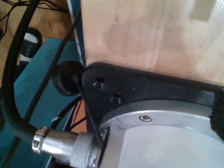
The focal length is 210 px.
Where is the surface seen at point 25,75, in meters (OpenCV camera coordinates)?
(-0.449, -0.054, 1.127)

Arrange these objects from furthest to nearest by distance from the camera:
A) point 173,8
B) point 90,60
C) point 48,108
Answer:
point 48,108, point 90,60, point 173,8

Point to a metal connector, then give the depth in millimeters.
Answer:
[66,144], 151 millimeters

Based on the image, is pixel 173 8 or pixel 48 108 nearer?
pixel 173 8

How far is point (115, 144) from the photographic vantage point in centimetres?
14.5

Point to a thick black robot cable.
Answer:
[10,88]

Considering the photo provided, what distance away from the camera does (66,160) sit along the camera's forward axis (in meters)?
0.154

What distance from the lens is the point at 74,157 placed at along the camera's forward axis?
0.150 meters

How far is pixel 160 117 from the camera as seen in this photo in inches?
5.32

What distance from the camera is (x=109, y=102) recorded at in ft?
0.493

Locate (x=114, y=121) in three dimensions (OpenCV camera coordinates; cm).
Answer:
(0.2, 2.5, 15.0)

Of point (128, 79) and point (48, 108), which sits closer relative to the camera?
point (128, 79)

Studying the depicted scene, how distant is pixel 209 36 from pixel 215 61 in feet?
0.053

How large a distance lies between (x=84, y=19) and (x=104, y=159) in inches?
3.42

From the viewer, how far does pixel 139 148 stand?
130mm

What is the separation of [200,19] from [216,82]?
4.1 cm

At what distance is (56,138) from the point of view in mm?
152

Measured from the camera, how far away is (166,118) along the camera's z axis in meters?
0.134
